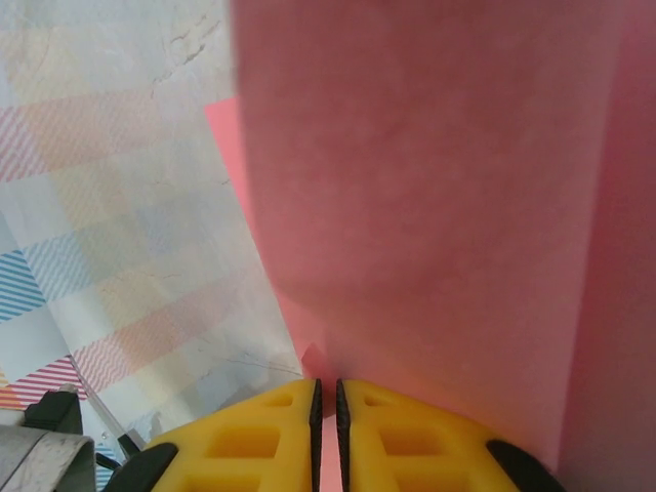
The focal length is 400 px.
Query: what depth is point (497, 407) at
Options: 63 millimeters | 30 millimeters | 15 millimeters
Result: 63 millimeters
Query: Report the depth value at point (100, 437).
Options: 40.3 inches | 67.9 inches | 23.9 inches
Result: 23.9 inches
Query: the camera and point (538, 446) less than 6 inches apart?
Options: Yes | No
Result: Yes
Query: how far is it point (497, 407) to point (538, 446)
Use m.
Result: 0.008 meters
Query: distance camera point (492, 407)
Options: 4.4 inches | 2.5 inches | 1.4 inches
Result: 2.5 inches
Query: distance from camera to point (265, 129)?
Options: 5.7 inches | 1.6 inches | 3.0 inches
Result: 3.0 inches
